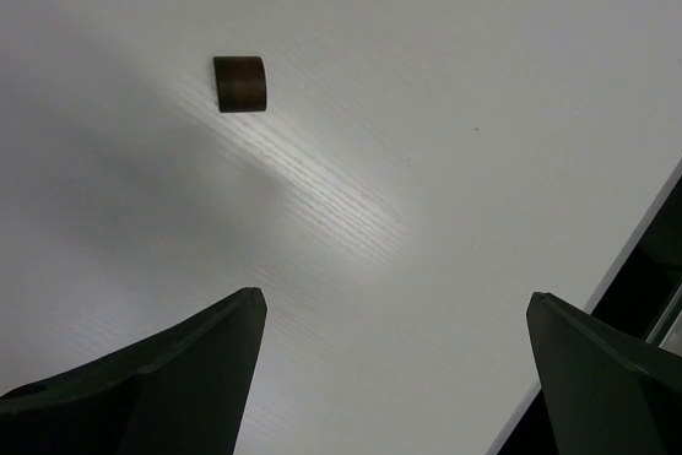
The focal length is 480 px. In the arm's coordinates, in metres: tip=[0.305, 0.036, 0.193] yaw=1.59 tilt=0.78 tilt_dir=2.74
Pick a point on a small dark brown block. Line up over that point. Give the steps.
Small dark brown block: at (241, 81)
Where the gripper would land: (284, 218)
Error right in the picture ~ -0.026 m
Error up in the picture ~ 0.090 m
Picture right, in the arm's axes = (cos(yaw), sin(yaw)) = (cos(1.59), sin(1.59)) = (-0.019, 1.000)
Picture up, in the arm's axes = (-sin(yaw), cos(yaw)) = (-1.000, -0.019)
Move = error right * picture right + error up * picture up = -0.026 * (-0.019, 1.000) + 0.090 * (-1.000, -0.019) = (-0.090, -0.028) m
Target = tip + move = (0.305, 0.036) + (-0.090, -0.028) = (0.215, 0.008) m
Length of the move = sqrt((-0.090)**2 + (-0.028)**2) = 0.094 m
Lined up to begin with (within 0.02 m)? 0.094 >= 0.02, so no
